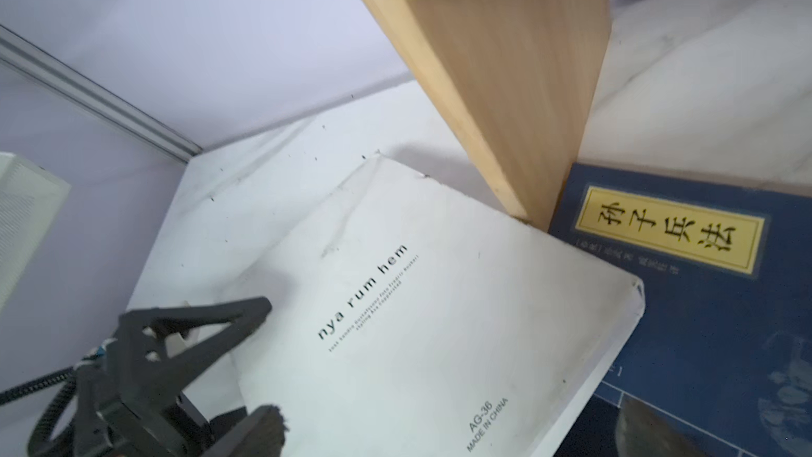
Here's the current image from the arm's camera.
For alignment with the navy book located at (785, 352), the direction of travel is right.
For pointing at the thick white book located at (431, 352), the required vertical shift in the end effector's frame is down.
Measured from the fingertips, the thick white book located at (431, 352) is 8.8 centimeters away.
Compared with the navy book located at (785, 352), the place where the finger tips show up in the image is lower.
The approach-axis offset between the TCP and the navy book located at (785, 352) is 5.7 centimeters.
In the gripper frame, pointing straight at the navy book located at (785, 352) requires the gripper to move down.
